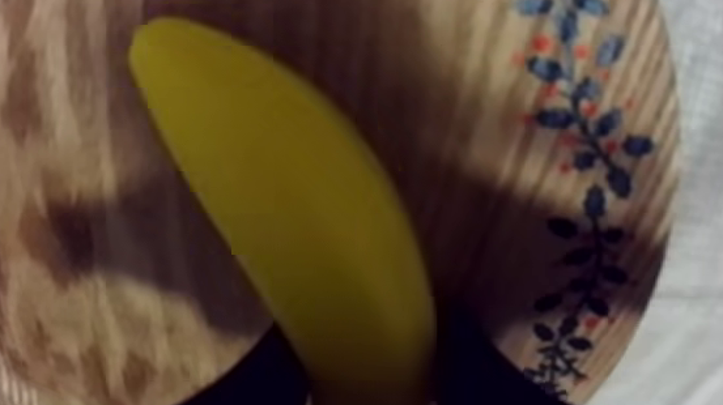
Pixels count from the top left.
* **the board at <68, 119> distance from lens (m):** 0.112
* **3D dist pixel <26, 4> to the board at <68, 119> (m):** 0.032
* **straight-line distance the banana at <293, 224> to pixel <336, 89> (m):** 0.033
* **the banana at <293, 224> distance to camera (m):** 0.087
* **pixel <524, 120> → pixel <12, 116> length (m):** 0.129
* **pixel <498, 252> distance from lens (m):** 0.117
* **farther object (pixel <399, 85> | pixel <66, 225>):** pixel <66, 225>
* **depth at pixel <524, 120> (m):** 0.101
